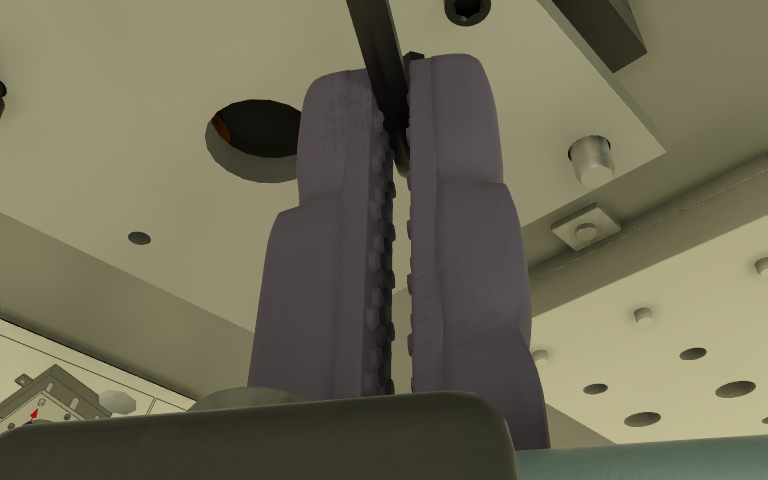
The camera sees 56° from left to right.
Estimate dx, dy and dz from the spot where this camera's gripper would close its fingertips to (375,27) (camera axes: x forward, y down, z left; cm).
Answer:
(-2.0, -0.6, 0.2)

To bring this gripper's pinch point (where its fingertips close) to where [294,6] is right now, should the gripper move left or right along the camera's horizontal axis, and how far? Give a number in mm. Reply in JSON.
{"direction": "left", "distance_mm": 20}

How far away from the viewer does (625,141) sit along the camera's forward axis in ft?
0.632

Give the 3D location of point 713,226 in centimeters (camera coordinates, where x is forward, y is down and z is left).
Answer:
(29.9, -0.6, -13.5)

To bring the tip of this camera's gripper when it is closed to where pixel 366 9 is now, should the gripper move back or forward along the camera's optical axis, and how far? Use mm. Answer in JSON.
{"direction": "back", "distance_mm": 22}

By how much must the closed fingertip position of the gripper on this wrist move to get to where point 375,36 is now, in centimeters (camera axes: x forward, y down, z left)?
(-1.9, -0.5, 0.2)

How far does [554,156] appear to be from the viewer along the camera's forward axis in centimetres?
19.6

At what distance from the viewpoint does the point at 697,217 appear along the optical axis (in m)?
0.306

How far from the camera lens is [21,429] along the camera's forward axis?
4.3cm

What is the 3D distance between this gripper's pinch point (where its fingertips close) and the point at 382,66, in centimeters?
1.5

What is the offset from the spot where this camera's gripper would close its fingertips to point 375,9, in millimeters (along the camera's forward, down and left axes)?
(-22, -8, 2)

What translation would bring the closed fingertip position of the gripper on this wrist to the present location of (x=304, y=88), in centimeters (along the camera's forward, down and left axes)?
(5.9, -1.5, 2.0)

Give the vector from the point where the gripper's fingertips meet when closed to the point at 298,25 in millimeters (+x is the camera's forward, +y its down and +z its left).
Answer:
(45, -26, 20)

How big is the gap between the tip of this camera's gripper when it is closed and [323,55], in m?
0.058

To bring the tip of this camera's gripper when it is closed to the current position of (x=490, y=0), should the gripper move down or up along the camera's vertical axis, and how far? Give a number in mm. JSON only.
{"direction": "up", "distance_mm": 28}

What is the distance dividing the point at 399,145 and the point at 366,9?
0.084ft

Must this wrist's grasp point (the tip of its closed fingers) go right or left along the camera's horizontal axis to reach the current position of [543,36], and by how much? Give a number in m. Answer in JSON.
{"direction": "right", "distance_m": 0.036}

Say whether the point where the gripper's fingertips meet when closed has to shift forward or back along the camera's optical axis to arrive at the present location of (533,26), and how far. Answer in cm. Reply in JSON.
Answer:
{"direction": "forward", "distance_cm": 4.7}
